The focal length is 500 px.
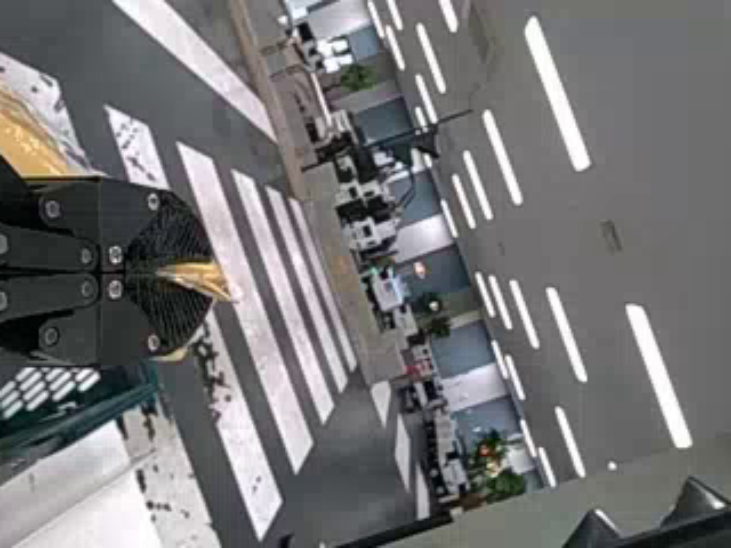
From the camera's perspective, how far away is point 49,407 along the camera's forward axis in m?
0.434

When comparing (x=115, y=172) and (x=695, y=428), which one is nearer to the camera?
(x=115, y=172)

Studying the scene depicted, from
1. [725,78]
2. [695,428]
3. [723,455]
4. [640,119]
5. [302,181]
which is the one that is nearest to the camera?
[725,78]

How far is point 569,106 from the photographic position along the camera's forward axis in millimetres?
3847

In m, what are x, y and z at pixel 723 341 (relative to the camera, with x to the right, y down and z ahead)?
(2.112, 0.399, 2.892)

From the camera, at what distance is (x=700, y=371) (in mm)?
3264

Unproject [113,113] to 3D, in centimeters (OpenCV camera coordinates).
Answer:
(-126.0, -80.6, 246.2)

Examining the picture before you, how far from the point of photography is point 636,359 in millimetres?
4355

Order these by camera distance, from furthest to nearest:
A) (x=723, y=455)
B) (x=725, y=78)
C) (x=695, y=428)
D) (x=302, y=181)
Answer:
1. (x=302, y=181)
2. (x=695, y=428)
3. (x=723, y=455)
4. (x=725, y=78)

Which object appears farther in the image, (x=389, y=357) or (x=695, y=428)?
(x=389, y=357)

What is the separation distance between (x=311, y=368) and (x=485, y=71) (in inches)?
157.81

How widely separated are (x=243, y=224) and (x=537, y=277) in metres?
4.522

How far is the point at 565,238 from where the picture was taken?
509.9 cm

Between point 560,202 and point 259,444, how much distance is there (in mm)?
3633

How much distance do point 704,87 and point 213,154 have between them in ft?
10.253

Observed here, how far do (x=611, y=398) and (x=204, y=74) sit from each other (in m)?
5.282

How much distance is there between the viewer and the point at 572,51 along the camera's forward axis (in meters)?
3.485

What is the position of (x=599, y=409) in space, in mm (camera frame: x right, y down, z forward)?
(2895, 1684, 6088)

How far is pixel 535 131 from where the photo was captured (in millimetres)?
4865

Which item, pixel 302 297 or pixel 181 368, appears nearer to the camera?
pixel 181 368

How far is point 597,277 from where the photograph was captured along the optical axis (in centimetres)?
456.7

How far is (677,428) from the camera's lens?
3900 millimetres

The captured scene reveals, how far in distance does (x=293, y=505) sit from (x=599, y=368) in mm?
3993
